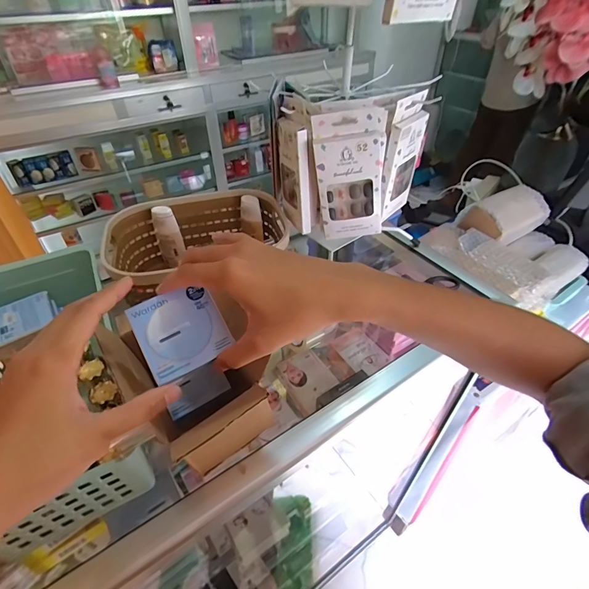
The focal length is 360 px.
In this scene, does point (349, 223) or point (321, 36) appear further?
point (321, 36)

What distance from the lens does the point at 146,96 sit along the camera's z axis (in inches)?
57.73

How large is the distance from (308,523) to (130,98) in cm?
169.4

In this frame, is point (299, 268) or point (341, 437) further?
point (341, 437)

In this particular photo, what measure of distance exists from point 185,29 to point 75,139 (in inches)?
25.41

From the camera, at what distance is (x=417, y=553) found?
1100 millimetres

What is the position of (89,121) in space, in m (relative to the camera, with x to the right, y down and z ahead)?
(-0.827, -0.700, 1.471)

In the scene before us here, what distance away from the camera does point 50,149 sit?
152.0cm

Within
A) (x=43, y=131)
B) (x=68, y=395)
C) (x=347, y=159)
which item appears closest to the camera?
(x=68, y=395)

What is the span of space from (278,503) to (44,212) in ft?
5.094

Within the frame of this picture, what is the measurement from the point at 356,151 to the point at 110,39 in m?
1.695

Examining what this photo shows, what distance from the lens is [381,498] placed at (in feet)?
4.102

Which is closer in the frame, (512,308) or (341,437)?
(512,308)

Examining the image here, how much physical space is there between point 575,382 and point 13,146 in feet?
6.247

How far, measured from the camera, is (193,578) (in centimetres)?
105.9

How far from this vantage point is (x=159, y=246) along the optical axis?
525 millimetres

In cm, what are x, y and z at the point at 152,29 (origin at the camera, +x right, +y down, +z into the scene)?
(-64.7, -120.5, 166.1)

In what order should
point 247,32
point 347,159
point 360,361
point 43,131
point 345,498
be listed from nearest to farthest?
point 347,159 < point 360,361 < point 345,498 < point 43,131 < point 247,32

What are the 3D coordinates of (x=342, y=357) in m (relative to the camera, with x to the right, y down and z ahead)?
(0.085, 0.112, 0.652)

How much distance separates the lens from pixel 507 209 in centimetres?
80.3

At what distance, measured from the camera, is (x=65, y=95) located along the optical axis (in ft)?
4.665

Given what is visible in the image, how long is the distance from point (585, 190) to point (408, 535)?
109.5cm

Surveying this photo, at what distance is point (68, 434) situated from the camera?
0.639ft
